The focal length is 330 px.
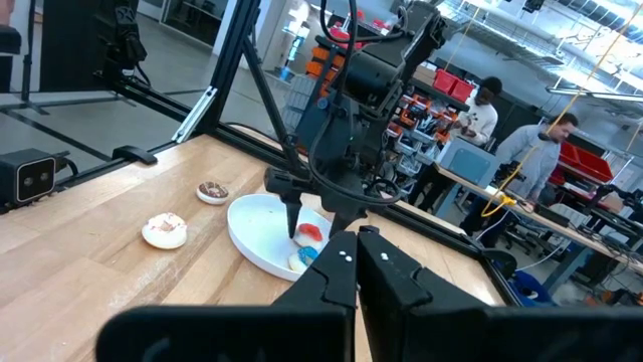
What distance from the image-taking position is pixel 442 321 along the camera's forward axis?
0.149 feet

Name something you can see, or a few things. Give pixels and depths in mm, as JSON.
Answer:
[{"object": "table", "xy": [241, 268], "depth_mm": 402}]

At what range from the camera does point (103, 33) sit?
68.9 centimetres

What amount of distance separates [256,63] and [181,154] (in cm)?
24.5

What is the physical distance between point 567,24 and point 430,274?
528.9cm

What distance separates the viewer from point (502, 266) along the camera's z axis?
75.3 cm

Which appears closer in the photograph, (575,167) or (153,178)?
(153,178)

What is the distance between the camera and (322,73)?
2430mm

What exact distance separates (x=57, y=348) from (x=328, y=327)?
0.998ft

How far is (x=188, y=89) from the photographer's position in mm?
3063

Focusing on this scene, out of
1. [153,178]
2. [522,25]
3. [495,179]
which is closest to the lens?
[153,178]

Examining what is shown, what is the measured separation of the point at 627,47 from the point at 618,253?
3041 mm

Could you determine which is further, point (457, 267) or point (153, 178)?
point (457, 267)

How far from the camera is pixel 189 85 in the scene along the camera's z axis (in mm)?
3155

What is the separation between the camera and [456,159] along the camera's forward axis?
7.037 feet

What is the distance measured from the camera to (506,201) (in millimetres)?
2085

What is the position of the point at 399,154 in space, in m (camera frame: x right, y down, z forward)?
(0.483, -0.176, 2.039)

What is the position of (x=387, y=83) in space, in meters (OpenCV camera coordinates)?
(0.080, -0.122, 0.402)
